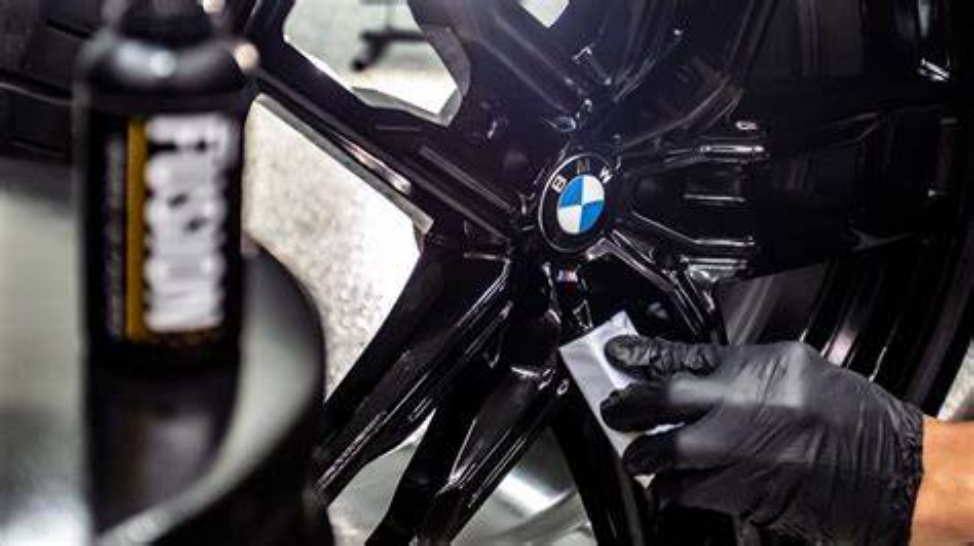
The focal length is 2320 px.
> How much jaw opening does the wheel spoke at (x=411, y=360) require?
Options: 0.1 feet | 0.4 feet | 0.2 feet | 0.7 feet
0.2 feet
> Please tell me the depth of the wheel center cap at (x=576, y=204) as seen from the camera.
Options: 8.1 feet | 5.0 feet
5.0 feet
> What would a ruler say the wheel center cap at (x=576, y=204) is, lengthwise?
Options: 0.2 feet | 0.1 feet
0.2 feet
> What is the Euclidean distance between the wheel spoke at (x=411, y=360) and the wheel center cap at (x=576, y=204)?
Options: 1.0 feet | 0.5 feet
0.5 feet
